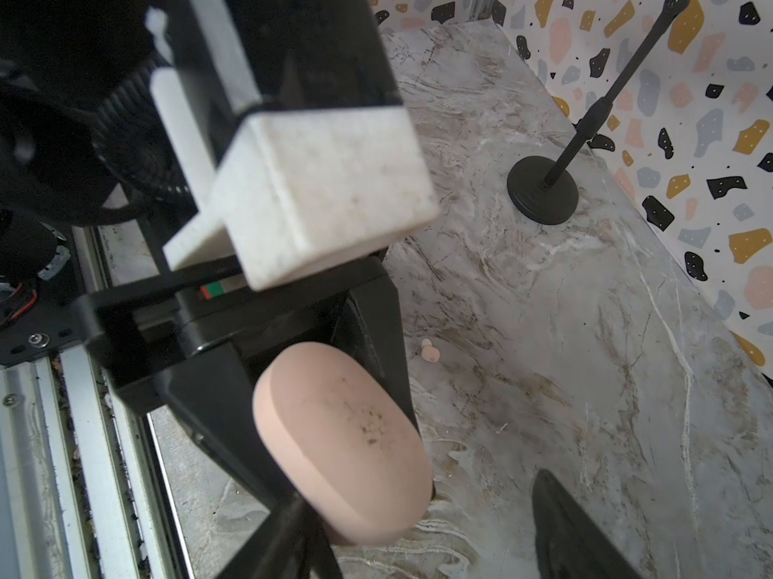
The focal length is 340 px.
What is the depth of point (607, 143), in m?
0.60
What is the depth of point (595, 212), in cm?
54.2
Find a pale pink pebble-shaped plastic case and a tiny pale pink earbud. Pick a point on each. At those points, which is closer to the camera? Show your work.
Pale pink pebble-shaped plastic case: at (338, 447), depth ≈ 9.0 cm
Tiny pale pink earbud: at (428, 351), depth ≈ 38.9 cm
Compare the depths: 9.0 < 38.9
Closer: pale pink pebble-shaped plastic case
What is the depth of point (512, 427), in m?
0.38
